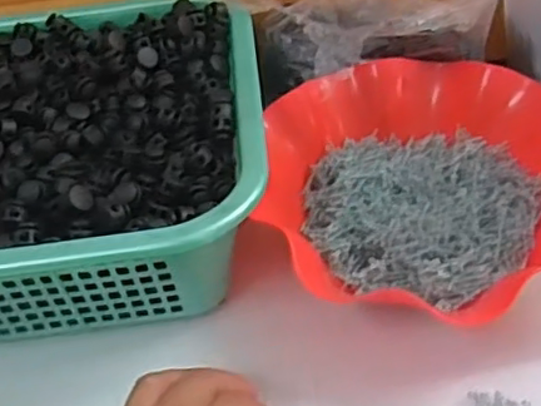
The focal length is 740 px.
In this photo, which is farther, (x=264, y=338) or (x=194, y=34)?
(x=194, y=34)

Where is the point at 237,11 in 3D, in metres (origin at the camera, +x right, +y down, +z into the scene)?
(-0.026, -0.147, 0.562)

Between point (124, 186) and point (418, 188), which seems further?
point (418, 188)

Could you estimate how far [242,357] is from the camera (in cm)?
45.1

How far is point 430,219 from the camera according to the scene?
1.534 feet

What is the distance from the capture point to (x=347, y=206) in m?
0.490

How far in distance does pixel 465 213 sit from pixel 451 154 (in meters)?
0.060

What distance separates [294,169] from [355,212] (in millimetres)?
59

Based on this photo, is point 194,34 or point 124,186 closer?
point 124,186

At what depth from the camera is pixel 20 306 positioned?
43.3 cm

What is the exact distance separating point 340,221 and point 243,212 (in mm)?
109

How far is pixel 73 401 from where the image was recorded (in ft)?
1.446

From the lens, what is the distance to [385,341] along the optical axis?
0.447 metres

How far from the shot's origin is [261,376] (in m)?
0.440

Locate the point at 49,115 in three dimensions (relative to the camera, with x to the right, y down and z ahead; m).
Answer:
(-0.153, -0.060, 0.507)

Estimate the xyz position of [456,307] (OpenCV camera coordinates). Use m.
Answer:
(0.107, 0.060, 0.426)

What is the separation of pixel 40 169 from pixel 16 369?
12.7 cm

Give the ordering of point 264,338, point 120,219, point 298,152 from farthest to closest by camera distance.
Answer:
point 298,152, point 264,338, point 120,219

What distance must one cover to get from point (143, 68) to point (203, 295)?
0.586 feet

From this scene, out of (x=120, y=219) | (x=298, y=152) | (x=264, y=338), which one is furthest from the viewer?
(x=298, y=152)

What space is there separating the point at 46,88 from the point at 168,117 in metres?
0.101

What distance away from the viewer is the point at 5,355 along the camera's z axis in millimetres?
469

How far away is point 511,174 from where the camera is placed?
0.489m
